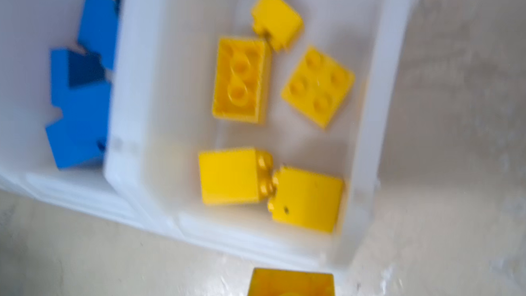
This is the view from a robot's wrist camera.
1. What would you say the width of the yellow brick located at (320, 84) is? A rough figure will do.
To grasp the yellow brick located at (320, 84), the gripper must open about 3 cm.
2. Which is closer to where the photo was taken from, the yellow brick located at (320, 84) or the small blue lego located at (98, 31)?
Of the yellow brick located at (320, 84) and the small blue lego located at (98, 31), the one in front from the camera's view is the yellow brick.
